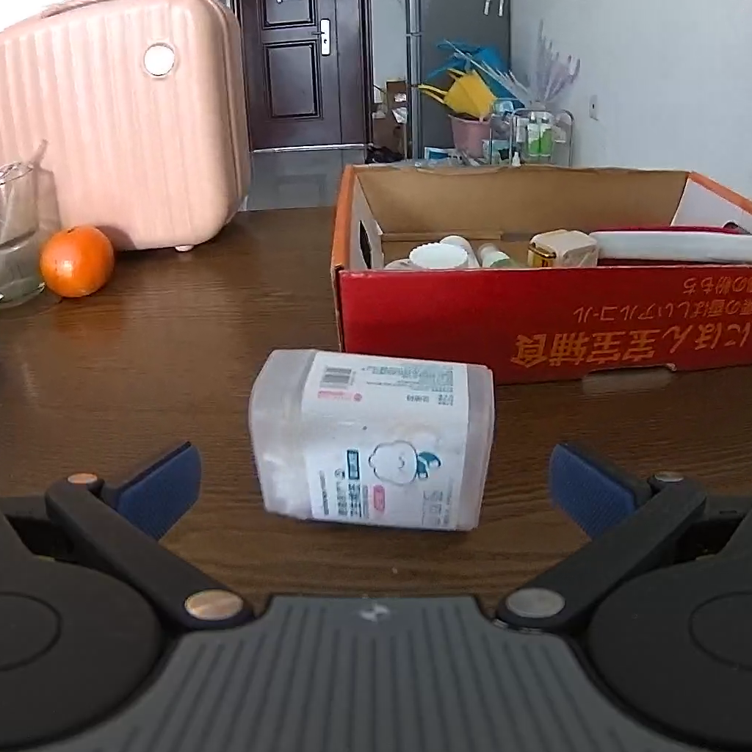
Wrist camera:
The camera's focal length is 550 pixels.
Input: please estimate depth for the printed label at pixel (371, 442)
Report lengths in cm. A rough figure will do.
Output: 18 cm
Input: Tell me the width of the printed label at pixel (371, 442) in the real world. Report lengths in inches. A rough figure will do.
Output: 2 in
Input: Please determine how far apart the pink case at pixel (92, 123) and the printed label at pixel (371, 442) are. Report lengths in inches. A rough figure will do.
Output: 15 in
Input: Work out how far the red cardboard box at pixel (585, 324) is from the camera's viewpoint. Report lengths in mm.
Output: 269 mm
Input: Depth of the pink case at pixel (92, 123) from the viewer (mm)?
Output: 406 mm
